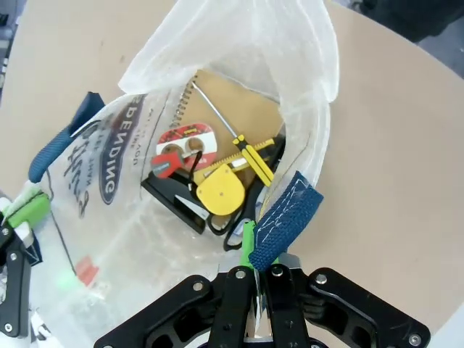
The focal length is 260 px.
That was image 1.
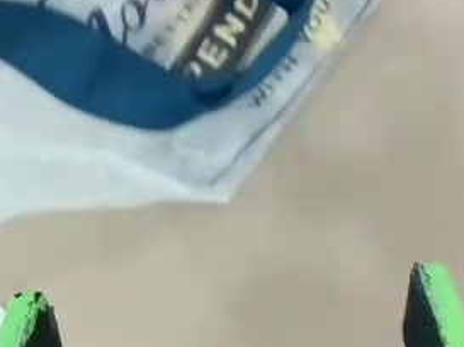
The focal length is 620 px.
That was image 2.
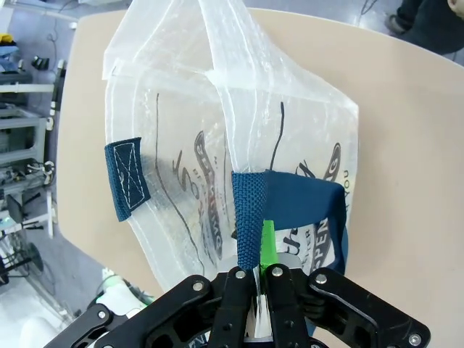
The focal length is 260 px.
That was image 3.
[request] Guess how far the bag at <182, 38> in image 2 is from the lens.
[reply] 28.9 centimetres.
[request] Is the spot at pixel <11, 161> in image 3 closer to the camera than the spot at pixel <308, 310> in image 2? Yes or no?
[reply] No.
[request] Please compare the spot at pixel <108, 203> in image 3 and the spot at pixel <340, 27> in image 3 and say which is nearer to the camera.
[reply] The spot at pixel <340, 27> in image 3.
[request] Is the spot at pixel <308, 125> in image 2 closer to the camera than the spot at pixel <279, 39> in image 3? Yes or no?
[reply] No.
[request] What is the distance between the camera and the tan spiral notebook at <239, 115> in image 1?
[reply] 36.6 centimetres.
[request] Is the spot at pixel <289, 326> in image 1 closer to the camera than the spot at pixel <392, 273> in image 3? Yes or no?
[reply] Yes.
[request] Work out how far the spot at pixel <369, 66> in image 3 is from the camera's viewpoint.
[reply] 30.8 centimetres.
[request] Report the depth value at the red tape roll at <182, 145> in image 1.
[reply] 37.9 centimetres.
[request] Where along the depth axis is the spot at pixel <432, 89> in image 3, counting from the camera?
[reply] 28.3 centimetres.
